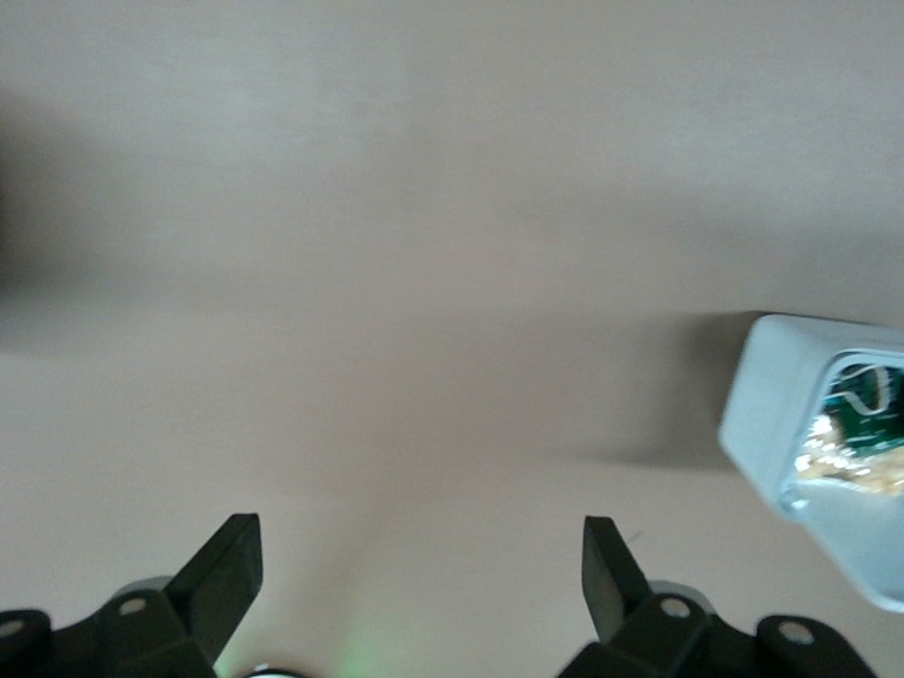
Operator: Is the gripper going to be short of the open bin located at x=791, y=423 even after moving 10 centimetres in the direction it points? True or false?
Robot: True
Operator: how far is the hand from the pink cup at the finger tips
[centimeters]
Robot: I can't find the pink cup in this picture.
